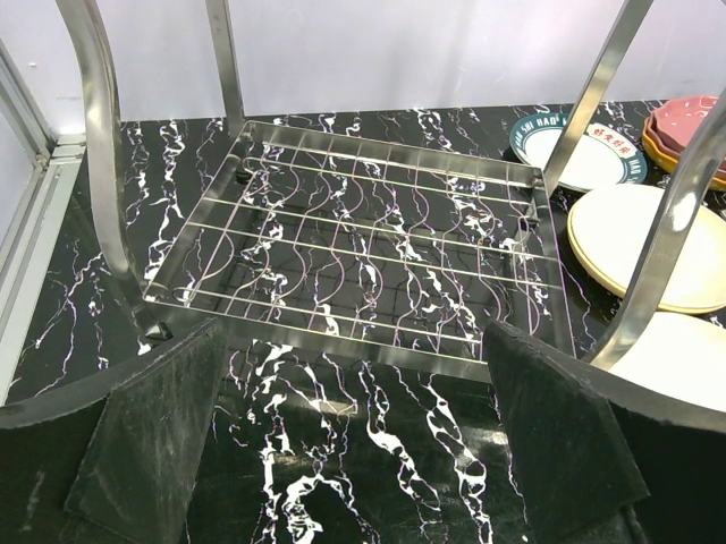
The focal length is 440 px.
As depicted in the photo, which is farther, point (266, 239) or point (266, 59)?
point (266, 59)

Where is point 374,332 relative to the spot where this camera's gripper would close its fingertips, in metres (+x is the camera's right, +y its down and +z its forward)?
(0.012, 0.038, 0.302)

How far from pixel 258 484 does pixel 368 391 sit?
4.79 inches

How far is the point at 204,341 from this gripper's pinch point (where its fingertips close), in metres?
0.050

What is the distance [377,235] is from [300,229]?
94mm

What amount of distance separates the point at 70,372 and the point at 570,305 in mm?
509

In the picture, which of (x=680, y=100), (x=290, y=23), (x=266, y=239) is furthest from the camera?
(x=680, y=100)

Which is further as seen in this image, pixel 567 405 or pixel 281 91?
pixel 281 91

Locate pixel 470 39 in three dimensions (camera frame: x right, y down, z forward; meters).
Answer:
(0.160, -0.361, 0.667)

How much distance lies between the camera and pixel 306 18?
597mm

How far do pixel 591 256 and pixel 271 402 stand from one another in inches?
15.14

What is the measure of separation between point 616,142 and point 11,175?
2.809 ft

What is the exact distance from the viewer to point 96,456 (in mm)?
74

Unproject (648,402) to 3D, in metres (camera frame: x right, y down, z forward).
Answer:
(0.052, 0.023, 0.080)

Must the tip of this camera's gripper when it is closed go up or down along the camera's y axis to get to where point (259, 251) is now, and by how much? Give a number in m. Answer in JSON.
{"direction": "up", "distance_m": 0.048}

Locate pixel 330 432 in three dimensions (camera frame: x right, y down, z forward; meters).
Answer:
(-0.030, 0.135, 0.382)

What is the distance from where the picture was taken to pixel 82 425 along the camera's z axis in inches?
2.76

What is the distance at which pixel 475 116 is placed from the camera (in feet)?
2.423

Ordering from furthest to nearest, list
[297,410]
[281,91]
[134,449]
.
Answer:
[281,91] → [297,410] → [134,449]

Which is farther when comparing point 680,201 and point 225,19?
point 225,19

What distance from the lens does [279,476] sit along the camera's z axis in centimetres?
35.6

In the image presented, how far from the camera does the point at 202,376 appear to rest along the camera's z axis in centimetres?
12.4

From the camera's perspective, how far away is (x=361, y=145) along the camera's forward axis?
56.5 centimetres

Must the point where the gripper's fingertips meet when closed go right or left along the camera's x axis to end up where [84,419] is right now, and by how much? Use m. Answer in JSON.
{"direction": "left", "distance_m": 0.044}

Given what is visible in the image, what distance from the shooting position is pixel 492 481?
0.366 meters

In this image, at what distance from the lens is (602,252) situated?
0.530m

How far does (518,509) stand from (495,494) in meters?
0.021
